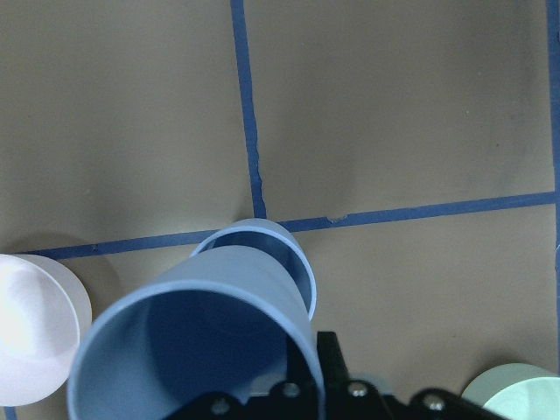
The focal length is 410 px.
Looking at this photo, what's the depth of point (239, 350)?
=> It's 21.8 centimeters away.
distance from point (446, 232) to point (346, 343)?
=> It comes to 12.5 centimeters.
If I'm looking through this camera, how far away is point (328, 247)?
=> Roughly 33.5 centimeters from the viewpoint.
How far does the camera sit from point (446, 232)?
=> Roughly 33.3 centimeters.
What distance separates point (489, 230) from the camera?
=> It's 33.3 centimeters away.
